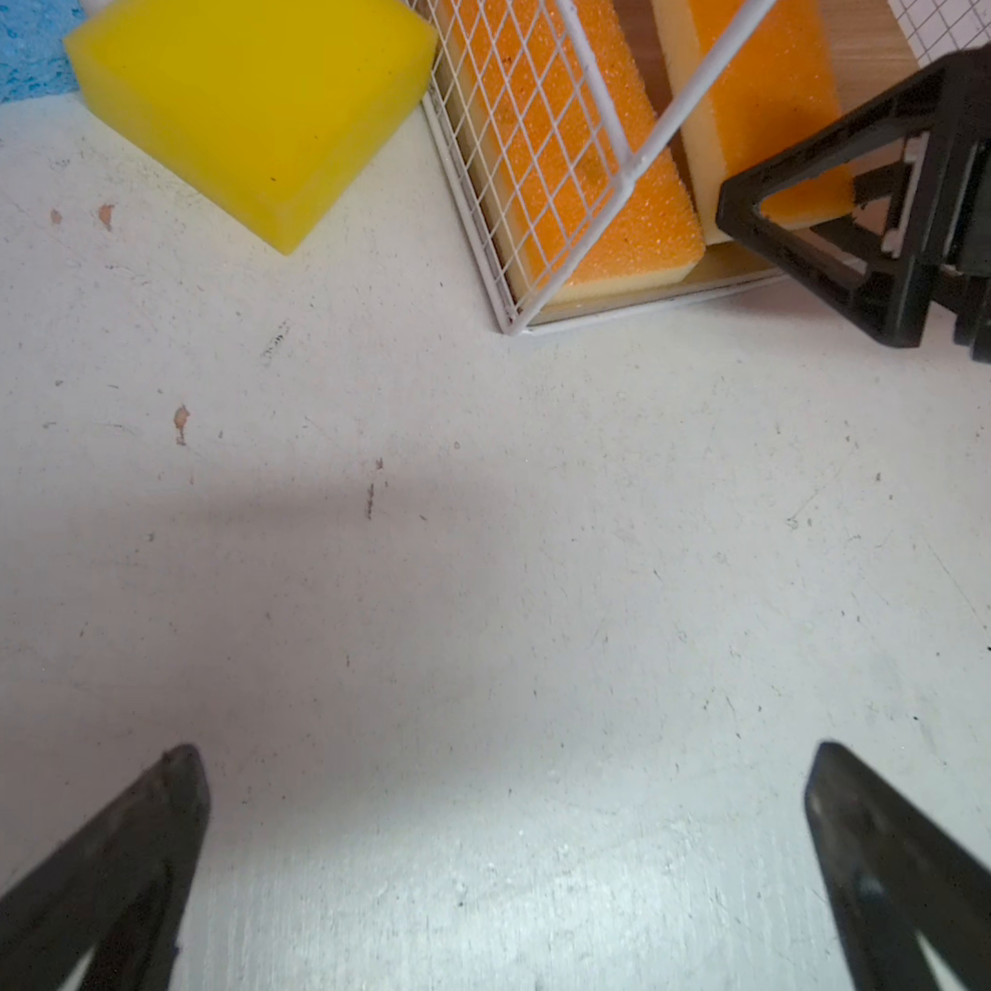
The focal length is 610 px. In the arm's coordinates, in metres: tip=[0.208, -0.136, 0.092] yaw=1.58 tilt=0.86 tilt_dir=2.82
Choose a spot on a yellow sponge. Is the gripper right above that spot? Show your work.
Yellow sponge: at (254, 65)
Spot straight below the gripper: (387, 733)
Gap right in the picture ≈ -0.056 m
Gap up in the picture ≈ 0.175 m
Picture right, in the arm's axes = (cos(yaw), sin(yaw)) = (cos(1.58), sin(1.58)) = (-0.009, 1.000)
Picture up, in the arm's axes = (-sin(yaw), cos(yaw)) = (-1.000, -0.009)
Move = gap right * picture right + gap up * picture up = -0.056 * (-0.009, 1.000) + 0.175 * (-1.000, -0.009) = (-0.174, -0.058) m
Goal = tip + move = (0.208, -0.136) + (-0.174, -0.058) = (0.034, -0.194) m
Distance to move = sqrt((-0.174)^2 + (-0.058)^2) = 0.183 m
Lined up (within 0.02 m)? 0.183 >= 0.02, so no
